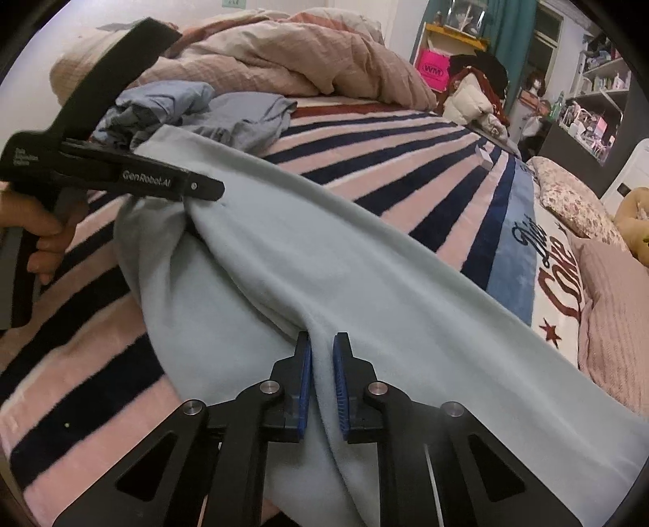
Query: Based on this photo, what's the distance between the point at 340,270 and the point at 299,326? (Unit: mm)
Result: 57
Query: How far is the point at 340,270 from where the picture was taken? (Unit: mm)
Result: 175
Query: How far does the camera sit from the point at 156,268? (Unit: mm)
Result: 146
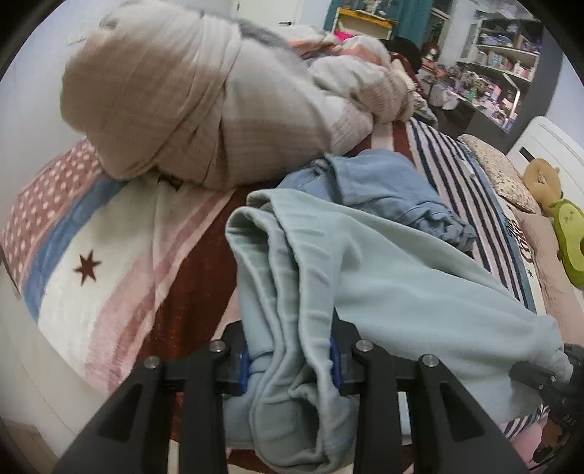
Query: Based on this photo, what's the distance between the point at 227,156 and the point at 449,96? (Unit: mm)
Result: 1958
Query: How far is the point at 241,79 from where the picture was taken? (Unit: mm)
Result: 214
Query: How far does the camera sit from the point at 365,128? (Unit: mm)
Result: 471
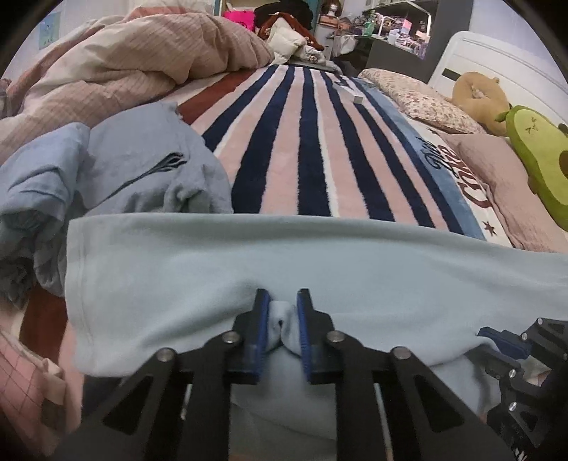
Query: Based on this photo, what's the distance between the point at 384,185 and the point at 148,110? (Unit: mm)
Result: 357
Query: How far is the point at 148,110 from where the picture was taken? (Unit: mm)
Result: 241
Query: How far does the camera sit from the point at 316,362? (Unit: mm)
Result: 69
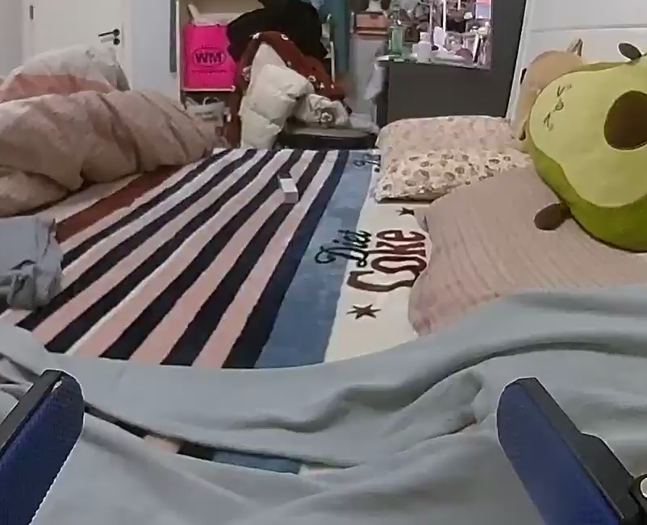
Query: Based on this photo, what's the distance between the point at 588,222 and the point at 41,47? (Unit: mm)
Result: 3827
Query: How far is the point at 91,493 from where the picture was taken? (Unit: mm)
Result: 305
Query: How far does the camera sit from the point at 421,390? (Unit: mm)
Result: 376
